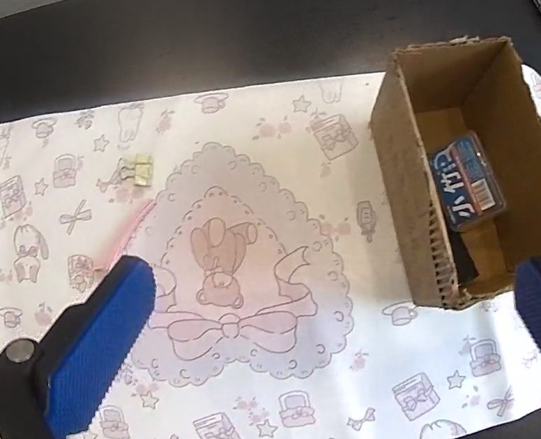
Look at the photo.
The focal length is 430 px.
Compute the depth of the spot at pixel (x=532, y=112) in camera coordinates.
The depth is 278 millimetres.
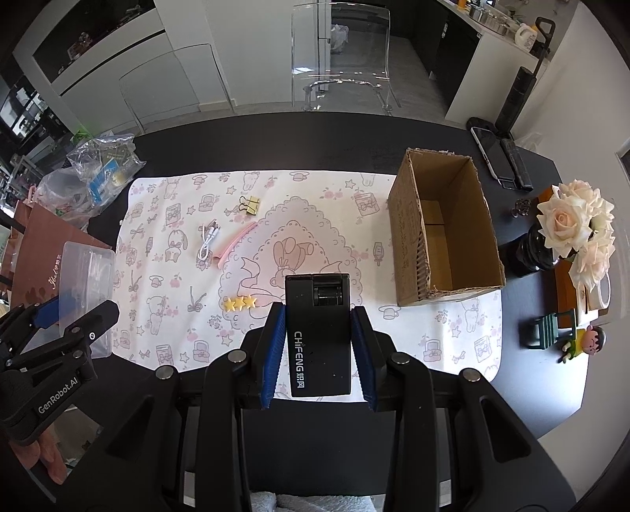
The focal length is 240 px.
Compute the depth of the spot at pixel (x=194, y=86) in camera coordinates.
The depth is 1186 millimetres.
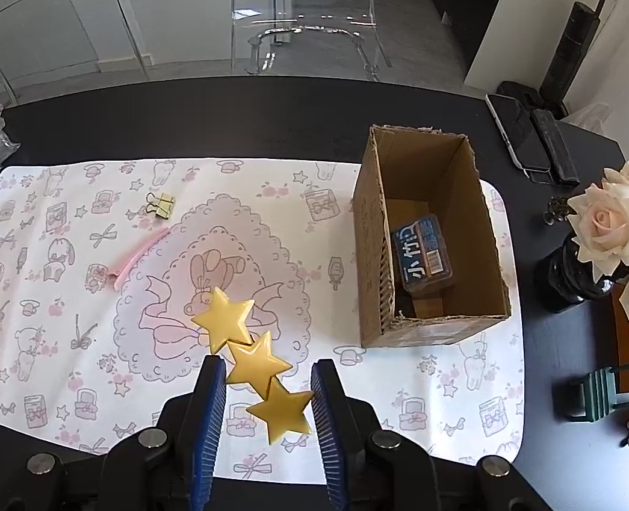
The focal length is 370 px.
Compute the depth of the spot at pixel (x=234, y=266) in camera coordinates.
The depth is 388 millimetres.
